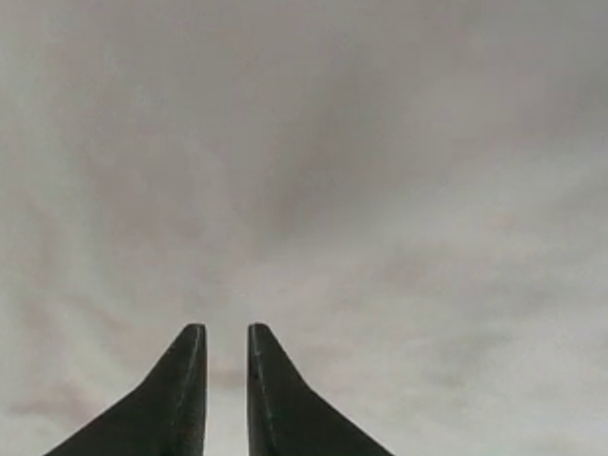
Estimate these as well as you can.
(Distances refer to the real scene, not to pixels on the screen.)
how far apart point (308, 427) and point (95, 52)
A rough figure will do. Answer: About 4 inches
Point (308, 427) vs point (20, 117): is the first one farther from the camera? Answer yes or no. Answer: No
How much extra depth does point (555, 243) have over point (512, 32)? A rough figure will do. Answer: About 1 inch
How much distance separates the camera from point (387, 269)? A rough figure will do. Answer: About 7 inches
